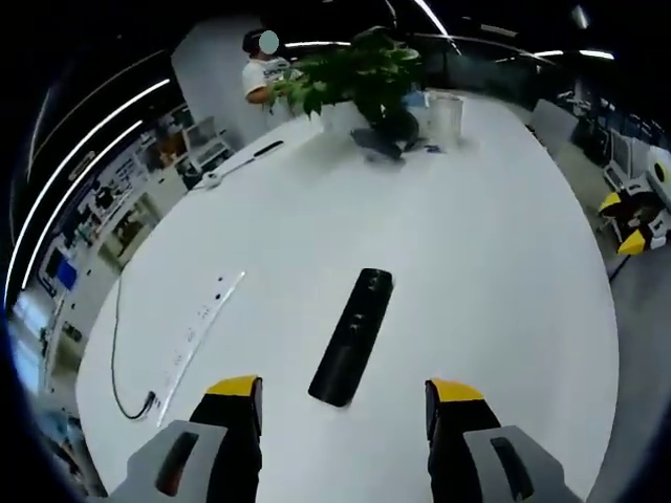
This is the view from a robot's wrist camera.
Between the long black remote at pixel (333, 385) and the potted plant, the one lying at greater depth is the potted plant.
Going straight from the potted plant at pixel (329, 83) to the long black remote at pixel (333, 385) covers 0.54 m.
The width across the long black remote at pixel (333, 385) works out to 0.04 m.
